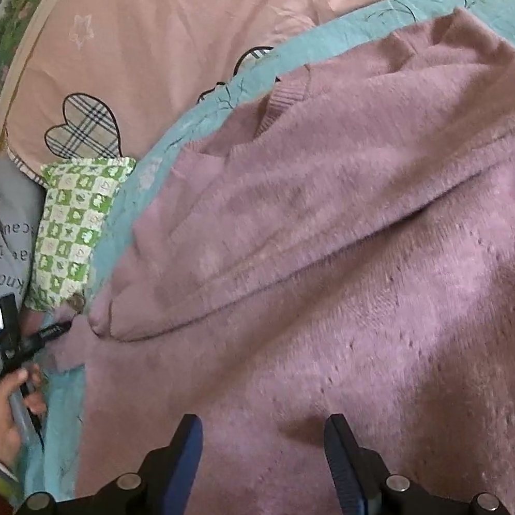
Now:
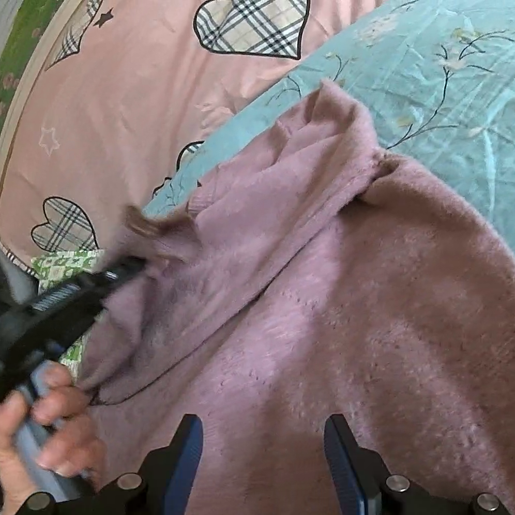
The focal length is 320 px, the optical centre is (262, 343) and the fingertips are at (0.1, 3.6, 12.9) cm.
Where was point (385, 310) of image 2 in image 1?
out of view
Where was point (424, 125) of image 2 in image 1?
out of view
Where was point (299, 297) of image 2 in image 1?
[481, 236]
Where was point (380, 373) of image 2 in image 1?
out of view
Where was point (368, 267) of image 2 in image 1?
out of view
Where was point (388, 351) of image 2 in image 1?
out of view
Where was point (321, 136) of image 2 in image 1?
[460, 60]
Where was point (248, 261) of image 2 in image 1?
[377, 174]
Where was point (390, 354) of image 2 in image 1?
out of view
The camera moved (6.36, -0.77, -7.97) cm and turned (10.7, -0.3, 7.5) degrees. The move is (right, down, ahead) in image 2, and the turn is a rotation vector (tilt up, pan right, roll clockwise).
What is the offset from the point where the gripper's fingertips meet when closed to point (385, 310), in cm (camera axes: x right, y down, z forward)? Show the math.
Match in image 1: out of view, so can't triangulate
Depth by eye ≈ 13.6 cm
Right of the camera ≈ 5.6 cm
Down from the camera ≈ -1.5 cm
Offset = (right, down, depth) − fingertips = (5.6, -1.5, 13.6) − (0.1, 3.6, 12.9) = (5.5, -5.1, 0.7) cm
Would the fingertips close on that exact spot? no
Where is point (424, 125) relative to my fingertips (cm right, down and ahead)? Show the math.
Match in image 1: out of view, so can't triangulate
Depth by eye ≈ 16.4 cm
Right of the camera ≈ 11.4 cm
Down from the camera ≈ -15.3 cm
Offset = (right, down, depth) − fingertips = (11.4, -15.3, 16.4) − (0.1, 3.6, 12.9) = (11.3, -18.9, 3.5) cm
Would the fingertips close on that exact spot? no
